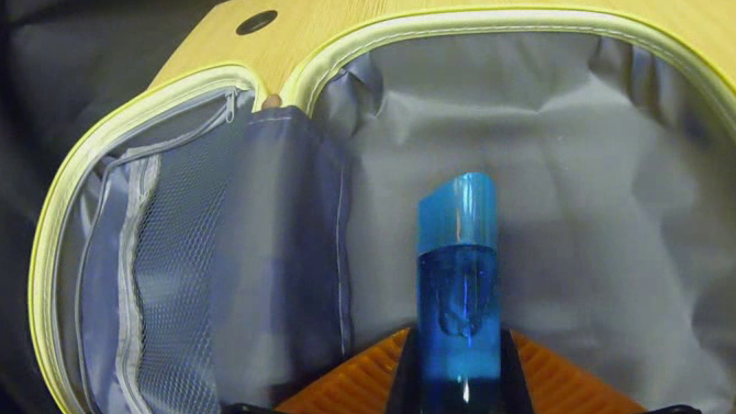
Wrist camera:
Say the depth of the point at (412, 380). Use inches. approximately 4.5 in
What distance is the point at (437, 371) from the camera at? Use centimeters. approximately 12.3 cm
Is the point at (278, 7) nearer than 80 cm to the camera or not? yes
